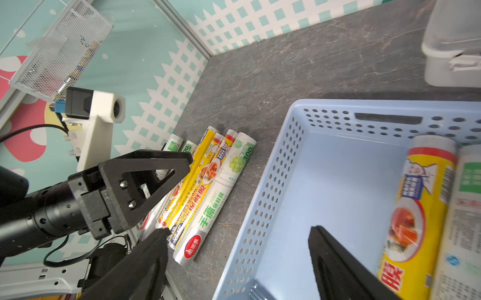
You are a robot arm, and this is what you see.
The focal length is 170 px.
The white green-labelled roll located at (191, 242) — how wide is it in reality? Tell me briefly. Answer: Close to 4.4 centimeters.
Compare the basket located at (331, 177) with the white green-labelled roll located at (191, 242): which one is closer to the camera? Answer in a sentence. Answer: The basket is nearer.
